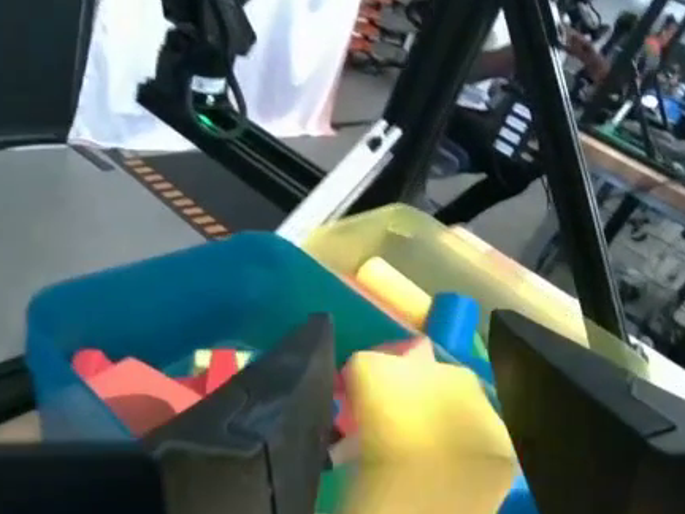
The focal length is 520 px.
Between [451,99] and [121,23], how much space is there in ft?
6.722

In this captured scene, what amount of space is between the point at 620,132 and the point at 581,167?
5.196ft

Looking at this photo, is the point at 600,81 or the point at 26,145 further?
the point at 26,145

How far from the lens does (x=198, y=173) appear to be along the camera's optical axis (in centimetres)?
237.1

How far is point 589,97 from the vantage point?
169.2 centimetres

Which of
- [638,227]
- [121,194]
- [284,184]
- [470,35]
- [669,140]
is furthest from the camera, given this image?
[638,227]

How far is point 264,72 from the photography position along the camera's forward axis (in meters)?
2.554

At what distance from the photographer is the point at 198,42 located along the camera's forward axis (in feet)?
1.522

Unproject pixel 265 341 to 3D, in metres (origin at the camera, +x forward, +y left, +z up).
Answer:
(0.272, 0.040, -0.045)

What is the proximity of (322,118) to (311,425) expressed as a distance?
10.115ft

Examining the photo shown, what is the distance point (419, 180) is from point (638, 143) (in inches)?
60.40

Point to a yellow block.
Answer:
(430,437)

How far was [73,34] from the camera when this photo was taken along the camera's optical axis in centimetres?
188.6

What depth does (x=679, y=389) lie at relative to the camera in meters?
0.432

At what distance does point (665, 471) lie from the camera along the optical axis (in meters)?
0.052

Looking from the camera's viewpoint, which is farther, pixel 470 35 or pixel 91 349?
pixel 470 35

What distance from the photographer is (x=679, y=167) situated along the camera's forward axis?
148.8cm

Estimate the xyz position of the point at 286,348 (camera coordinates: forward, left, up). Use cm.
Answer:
(8.6, 0.9, -1.5)
